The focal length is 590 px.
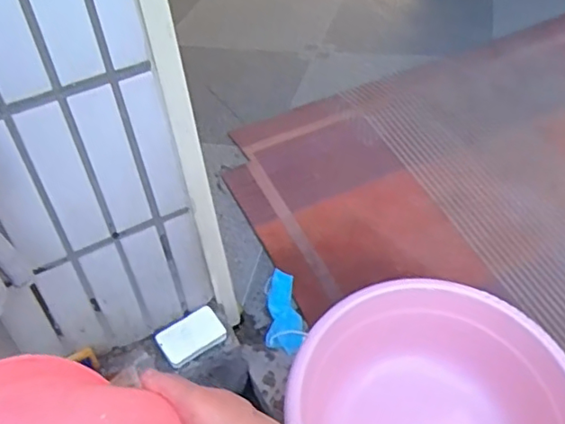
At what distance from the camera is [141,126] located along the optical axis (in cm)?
67.9

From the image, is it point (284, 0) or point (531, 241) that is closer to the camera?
point (531, 241)

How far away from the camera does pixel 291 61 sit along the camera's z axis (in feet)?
4.806

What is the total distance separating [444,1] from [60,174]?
1378mm

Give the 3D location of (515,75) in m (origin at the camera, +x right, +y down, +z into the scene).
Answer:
(0.555, -0.324, 1.408)

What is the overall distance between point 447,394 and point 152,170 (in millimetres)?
518

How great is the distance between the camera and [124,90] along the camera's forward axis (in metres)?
0.644

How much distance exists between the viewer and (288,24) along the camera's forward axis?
163.5 cm

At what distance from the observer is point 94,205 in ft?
2.310

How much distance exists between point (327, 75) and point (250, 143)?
13.33 inches

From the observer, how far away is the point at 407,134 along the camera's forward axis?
1228 mm

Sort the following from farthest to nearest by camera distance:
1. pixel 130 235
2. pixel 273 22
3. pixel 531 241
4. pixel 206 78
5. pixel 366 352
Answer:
pixel 273 22, pixel 206 78, pixel 531 241, pixel 366 352, pixel 130 235

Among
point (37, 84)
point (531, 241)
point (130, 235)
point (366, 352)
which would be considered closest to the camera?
point (37, 84)

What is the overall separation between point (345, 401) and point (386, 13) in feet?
3.880

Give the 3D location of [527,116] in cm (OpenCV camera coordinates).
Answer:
(53.9, -21.1, 130.3)

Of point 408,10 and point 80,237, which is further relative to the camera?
point 408,10

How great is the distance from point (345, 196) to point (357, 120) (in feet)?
0.663

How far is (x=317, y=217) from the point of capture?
108.4 centimetres

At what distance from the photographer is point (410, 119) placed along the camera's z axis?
1.267 meters

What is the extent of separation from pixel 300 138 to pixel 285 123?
2.58 inches

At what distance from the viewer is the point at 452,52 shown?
1.485 meters

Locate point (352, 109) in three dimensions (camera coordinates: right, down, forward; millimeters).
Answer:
(150, -222, 1275)

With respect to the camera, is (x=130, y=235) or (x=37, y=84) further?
(x=130, y=235)
